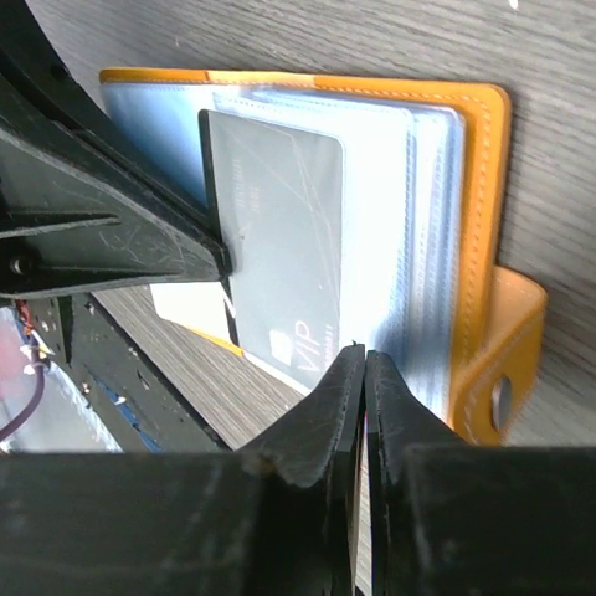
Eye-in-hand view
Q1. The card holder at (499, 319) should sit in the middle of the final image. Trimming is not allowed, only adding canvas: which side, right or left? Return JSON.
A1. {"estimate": "right"}

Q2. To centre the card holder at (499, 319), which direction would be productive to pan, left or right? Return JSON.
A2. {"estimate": "right"}

